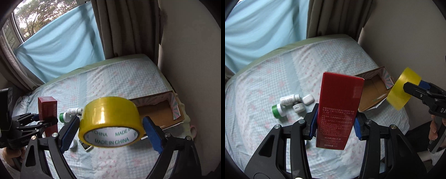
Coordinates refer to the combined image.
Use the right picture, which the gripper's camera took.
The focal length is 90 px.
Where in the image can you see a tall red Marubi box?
(339, 107)

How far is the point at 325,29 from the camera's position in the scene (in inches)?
26.46

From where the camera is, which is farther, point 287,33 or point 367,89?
point 287,33

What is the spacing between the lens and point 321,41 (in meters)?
0.632

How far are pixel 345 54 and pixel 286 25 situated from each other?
65.2cm

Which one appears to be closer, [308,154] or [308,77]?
[308,154]

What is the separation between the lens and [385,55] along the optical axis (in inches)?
26.38

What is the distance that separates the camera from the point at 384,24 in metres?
0.515

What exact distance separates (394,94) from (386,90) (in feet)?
1.505

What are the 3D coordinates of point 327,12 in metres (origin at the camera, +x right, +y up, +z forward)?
(-0.063, 0.595, 0.504)

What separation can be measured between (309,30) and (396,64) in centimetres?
83.1

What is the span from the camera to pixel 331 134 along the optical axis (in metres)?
0.092

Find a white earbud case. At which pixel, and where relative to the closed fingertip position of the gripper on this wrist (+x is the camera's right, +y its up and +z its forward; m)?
[308, 99], offset (-0.139, -0.039, 0.285)

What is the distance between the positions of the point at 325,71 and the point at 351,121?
455 millimetres

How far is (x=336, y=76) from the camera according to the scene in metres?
0.084

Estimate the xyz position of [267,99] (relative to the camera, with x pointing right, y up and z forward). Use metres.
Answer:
(-0.396, -0.081, 0.374)

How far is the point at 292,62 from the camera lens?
50.6cm

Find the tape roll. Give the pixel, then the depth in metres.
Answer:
(402,89), 0.119 metres

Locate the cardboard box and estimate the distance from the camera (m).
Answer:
[374,93], 0.500 m

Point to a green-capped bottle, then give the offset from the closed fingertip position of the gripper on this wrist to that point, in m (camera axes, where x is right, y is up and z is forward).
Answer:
[278, 111], offset (-0.263, -0.085, 0.186)

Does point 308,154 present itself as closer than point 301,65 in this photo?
Yes

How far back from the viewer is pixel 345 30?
2.574ft
